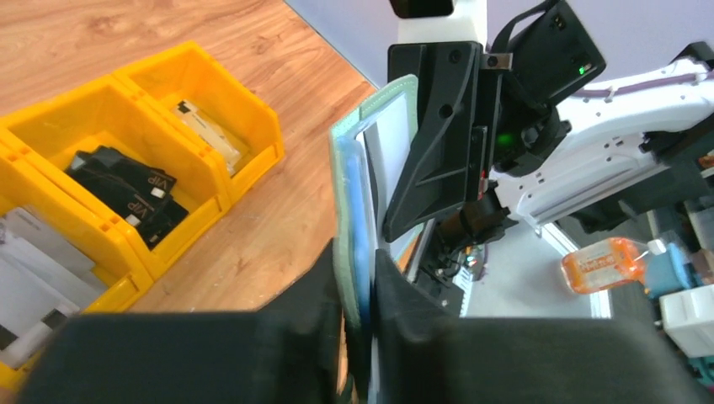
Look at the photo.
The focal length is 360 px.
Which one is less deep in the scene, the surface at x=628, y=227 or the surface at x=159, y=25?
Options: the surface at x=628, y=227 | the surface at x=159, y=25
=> the surface at x=159, y=25
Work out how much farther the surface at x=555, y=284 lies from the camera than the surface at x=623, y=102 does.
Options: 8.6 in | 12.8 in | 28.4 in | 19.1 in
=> 19.1 in
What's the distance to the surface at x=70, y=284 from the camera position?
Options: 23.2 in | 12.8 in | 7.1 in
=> 12.8 in
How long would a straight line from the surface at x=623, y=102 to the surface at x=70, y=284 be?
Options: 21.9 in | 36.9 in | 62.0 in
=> 21.9 in
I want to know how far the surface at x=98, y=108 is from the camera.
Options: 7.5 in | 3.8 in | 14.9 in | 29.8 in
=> 14.9 in
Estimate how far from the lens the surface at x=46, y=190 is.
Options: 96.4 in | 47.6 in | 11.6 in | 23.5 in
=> 11.6 in
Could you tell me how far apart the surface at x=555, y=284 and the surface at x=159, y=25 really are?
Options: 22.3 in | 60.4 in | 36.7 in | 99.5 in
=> 36.7 in
